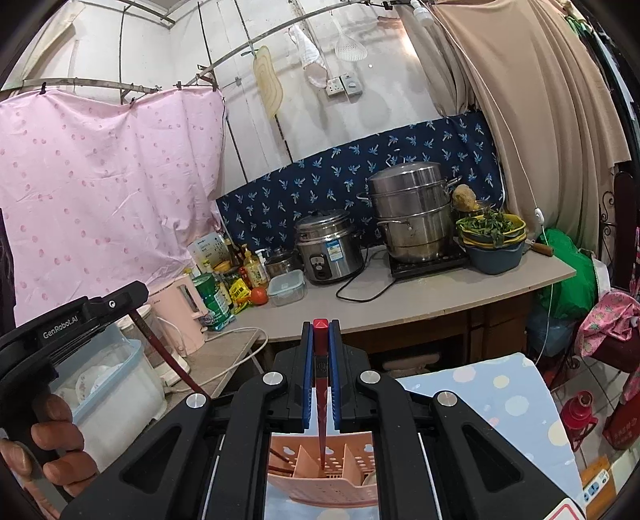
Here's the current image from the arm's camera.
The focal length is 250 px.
Seen from the camera, the point at (478, 113) lies at a depth of 0.812 m.
From where the picture was taken, the dotted blue cloth located at (500, 396) is about 0.308 m away.
The estimated depth of the point at (425, 91) from the camera is 0.958 m.
The point at (261, 199) is at a depth of 1.218 m.
In the depth comparison of the point at (518, 157) and the point at (136, 427), the closer one is the point at (136, 427).
